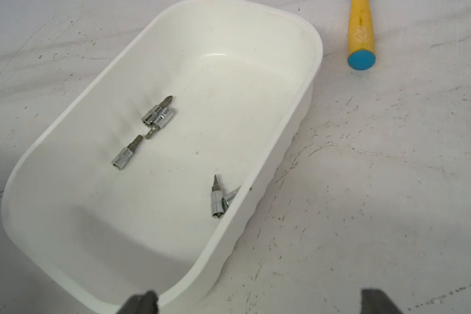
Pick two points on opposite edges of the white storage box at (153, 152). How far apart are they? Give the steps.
Physical size ≈ 25.0 cm
Opposite edges: (75, 296), (238, 0)
Apparent size = √((238 − 75)² + (296 − 0)²) = 338 px
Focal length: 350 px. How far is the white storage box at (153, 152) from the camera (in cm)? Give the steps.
Depth = focal length × physical size / apparent size = 350 × 25.0 / 338 = 25.9 cm
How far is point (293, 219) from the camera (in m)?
0.263
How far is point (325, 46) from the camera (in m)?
0.364
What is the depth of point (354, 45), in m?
0.328
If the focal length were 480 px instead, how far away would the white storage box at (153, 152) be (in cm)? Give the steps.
Depth = focal length × physical size / apparent size = 480 × 25.0 / 338 = 35.5 cm
